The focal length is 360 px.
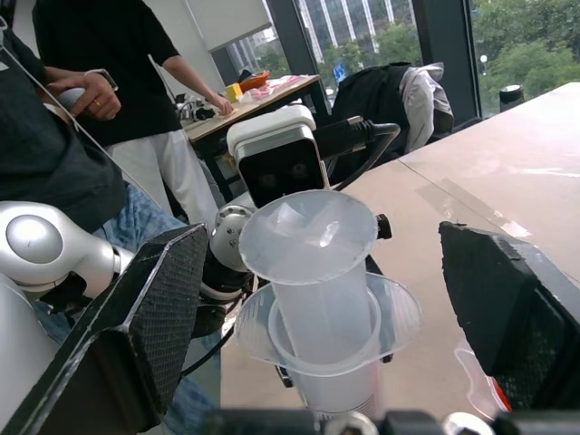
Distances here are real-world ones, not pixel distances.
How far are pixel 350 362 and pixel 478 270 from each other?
0.055 m

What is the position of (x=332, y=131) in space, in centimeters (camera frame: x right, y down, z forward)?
(2.4, -4.7, 19.4)

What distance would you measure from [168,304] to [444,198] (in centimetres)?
52.3

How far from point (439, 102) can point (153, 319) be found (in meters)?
1.003

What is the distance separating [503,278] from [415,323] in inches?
2.00

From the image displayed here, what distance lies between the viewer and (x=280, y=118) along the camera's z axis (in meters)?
0.184

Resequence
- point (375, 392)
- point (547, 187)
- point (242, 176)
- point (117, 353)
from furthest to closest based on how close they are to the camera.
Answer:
point (547, 187) → point (242, 176) → point (375, 392) → point (117, 353)

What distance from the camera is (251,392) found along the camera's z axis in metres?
0.375

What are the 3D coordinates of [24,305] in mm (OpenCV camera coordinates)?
(-171, 57, 231)

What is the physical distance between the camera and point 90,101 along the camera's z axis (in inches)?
32.71

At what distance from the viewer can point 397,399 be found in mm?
310

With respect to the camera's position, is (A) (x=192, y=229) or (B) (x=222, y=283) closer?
(A) (x=192, y=229)

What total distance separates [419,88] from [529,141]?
1.297 ft

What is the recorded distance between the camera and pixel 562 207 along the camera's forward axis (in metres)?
0.421

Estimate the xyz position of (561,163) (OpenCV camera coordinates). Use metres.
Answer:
(0.374, -0.075, 0.488)

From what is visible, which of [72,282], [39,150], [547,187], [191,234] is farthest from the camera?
[39,150]

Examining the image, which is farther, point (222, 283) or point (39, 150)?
point (39, 150)

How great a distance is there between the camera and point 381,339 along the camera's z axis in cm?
11.5

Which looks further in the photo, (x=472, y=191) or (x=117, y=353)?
(x=472, y=191)

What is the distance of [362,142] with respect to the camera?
0.652ft

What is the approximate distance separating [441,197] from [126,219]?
0.603 metres

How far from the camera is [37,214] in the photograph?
26.5cm

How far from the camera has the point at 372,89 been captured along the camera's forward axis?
98.8 centimetres
